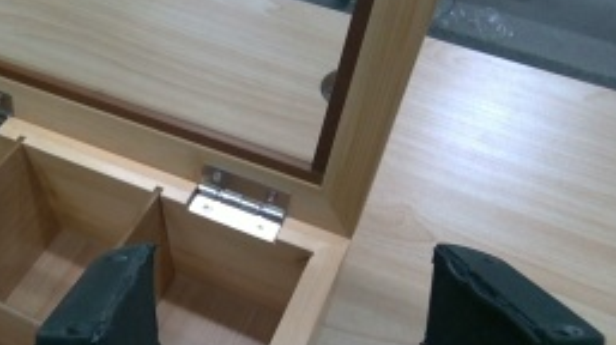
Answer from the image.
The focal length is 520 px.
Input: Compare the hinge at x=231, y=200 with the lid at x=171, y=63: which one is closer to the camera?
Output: The closer one is the hinge.
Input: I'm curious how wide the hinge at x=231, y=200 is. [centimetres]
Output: About 2.1 centimetres.
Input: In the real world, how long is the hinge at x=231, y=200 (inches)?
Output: 1.5 inches.
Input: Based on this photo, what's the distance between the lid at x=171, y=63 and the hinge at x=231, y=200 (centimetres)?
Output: approx 20.5 centimetres
